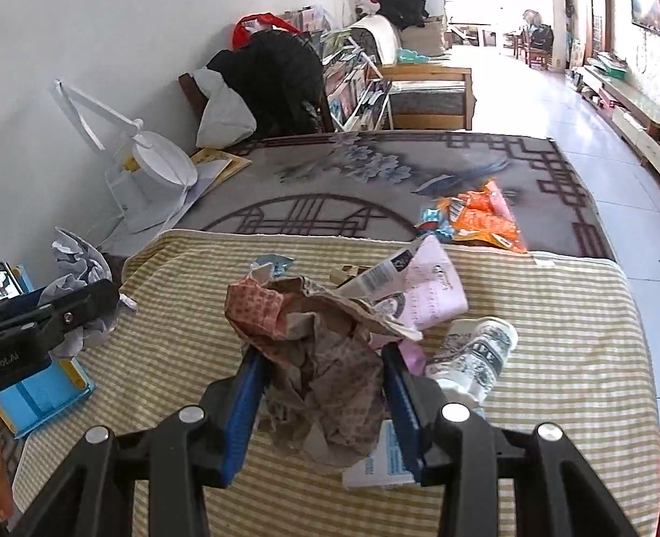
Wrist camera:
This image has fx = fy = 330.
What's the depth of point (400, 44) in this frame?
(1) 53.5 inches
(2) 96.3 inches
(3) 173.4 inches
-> (2) 96.3 inches
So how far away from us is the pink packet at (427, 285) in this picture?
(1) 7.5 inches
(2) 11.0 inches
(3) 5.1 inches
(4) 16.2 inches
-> (2) 11.0 inches
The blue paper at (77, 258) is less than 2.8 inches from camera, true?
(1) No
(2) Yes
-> (1) No
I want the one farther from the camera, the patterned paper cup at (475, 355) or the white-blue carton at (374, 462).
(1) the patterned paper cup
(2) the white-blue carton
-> (1) the patterned paper cup
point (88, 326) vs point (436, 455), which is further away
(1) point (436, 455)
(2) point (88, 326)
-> (2) point (88, 326)
